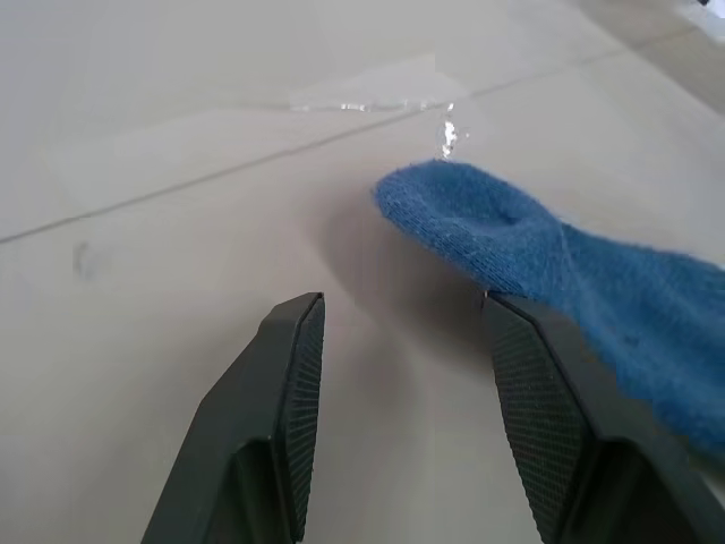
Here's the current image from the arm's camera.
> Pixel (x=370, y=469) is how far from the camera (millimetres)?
93
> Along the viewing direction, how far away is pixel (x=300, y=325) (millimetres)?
86
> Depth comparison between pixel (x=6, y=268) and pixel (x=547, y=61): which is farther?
pixel (x=547, y=61)
